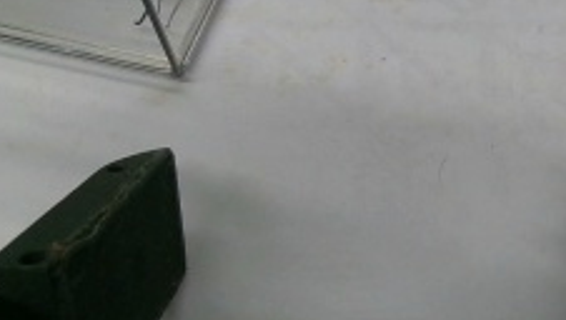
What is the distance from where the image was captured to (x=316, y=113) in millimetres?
117

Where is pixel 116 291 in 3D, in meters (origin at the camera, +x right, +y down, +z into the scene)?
(-0.021, 0.017, 0.073)

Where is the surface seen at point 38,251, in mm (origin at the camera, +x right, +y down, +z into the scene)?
(-27, 10, 65)

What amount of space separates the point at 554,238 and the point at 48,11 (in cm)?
12.4

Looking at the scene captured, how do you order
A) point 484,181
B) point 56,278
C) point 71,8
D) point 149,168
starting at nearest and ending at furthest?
point 56,278 → point 149,168 → point 484,181 → point 71,8

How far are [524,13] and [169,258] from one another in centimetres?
9.7

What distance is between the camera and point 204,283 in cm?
10.3

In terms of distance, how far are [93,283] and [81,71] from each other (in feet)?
0.238

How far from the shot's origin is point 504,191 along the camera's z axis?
105 millimetres

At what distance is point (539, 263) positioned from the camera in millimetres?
98

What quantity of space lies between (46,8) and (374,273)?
9.9 cm

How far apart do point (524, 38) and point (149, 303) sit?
98mm

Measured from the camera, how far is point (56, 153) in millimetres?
119

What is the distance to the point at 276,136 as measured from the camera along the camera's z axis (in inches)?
4.55

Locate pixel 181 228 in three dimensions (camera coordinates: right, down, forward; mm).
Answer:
(-18, 12, 101)

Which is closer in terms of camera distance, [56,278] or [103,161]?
[56,278]

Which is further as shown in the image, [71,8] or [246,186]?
[71,8]

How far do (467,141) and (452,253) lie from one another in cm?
2.5

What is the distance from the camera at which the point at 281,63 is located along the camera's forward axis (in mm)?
124

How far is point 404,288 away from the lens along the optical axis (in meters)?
0.099

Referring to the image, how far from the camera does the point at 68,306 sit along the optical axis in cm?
6.4

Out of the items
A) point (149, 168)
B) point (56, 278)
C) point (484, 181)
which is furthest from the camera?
point (484, 181)
